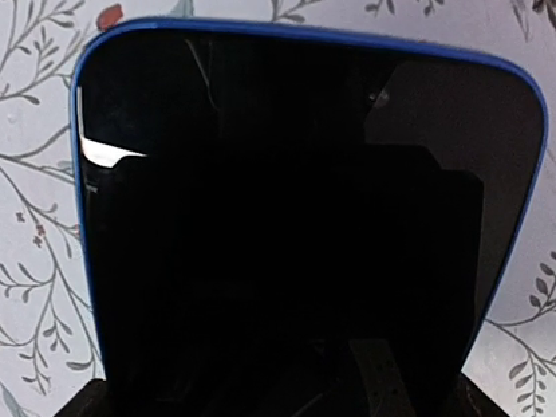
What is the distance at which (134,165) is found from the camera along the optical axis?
65mm

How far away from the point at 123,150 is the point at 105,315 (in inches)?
1.25

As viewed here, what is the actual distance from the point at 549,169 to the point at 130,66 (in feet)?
0.33

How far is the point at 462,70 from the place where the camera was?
0.195 feet

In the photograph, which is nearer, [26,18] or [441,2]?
[441,2]

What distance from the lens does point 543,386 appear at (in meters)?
0.12

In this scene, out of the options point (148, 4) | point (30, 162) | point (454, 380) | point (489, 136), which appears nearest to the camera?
point (489, 136)

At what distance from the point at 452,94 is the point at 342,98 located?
16mm

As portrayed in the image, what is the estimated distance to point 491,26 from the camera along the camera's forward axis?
0.315 ft

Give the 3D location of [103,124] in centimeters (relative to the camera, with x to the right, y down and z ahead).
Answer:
(-2.5, -1.2, 6.2)

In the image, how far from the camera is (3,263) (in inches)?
5.84

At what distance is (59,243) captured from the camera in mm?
139

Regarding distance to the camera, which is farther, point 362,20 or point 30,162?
point 30,162

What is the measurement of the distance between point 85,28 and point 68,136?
33mm

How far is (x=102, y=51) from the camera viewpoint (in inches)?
2.31

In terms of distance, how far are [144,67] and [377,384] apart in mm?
71

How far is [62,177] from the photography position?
5.19 inches

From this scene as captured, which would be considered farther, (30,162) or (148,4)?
(30,162)

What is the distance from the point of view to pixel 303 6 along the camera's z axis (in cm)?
10.4

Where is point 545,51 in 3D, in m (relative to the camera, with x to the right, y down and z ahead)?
(0.067, -0.037, 0.095)

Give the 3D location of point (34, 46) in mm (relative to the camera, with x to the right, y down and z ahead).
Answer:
(-76, -49, 122)

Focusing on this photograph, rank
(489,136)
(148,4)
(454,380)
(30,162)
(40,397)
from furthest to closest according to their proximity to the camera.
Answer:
(40,397)
(30,162)
(148,4)
(454,380)
(489,136)

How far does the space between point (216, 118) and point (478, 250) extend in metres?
0.05
